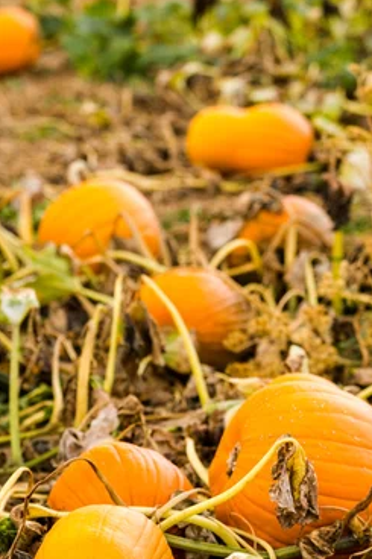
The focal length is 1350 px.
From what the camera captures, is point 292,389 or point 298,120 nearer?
point 292,389

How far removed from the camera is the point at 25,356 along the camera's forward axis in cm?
321

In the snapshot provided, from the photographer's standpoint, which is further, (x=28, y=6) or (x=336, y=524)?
(x=28, y=6)

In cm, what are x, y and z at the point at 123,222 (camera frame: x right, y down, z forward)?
(-16, -15, 350)

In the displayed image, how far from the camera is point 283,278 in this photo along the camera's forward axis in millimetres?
3555

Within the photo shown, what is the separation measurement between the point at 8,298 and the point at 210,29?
3476 millimetres

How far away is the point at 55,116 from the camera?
214 inches

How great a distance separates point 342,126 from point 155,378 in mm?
1823

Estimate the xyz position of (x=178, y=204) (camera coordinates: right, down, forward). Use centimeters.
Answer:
(-2, -24, 435)

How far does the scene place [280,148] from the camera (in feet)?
14.1

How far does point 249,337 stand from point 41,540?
0.96 metres

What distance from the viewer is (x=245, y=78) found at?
214 inches

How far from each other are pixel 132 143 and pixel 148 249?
146cm

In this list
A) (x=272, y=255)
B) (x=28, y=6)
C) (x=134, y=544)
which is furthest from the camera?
(x=28, y=6)

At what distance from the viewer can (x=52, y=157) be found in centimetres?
478

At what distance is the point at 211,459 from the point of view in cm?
272

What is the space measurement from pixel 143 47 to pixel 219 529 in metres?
4.08

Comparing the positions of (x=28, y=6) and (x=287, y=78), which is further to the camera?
(x=28, y=6)

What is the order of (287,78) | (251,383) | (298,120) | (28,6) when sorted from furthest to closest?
(28,6) > (287,78) > (298,120) > (251,383)

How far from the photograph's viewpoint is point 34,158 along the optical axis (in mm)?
4909

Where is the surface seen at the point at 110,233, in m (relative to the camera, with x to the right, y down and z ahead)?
(-0.20, -0.12, 3.49)

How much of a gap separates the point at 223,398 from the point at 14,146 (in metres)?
2.42

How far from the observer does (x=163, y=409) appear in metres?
3.00
